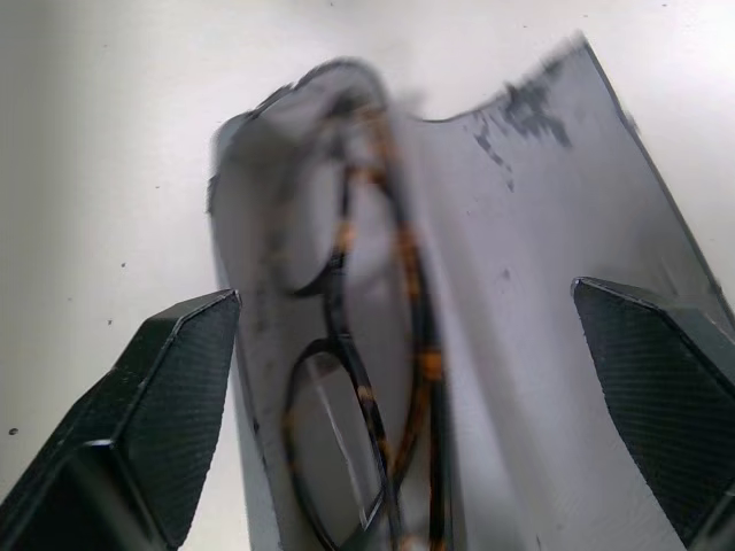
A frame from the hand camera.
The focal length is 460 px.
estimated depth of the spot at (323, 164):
143 millimetres
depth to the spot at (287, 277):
132 millimetres
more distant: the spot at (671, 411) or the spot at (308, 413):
the spot at (308, 413)
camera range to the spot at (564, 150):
142 millimetres
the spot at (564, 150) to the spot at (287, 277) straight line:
94 millimetres
